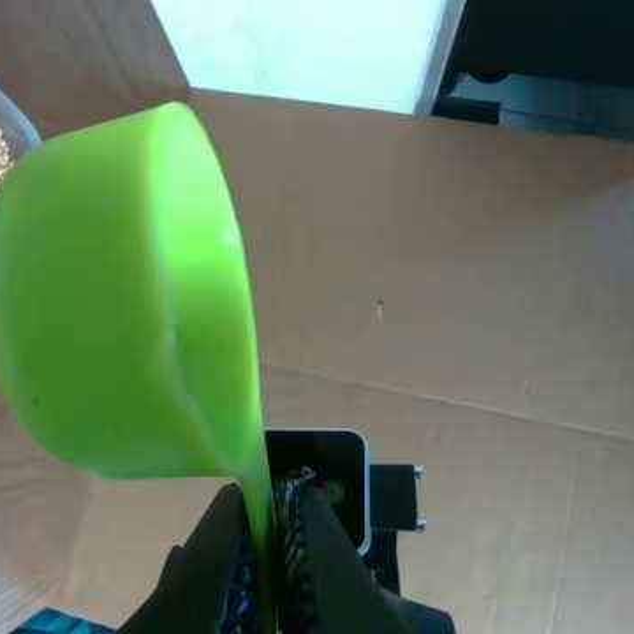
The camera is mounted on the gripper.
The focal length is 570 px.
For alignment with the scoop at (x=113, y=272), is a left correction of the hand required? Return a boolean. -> true
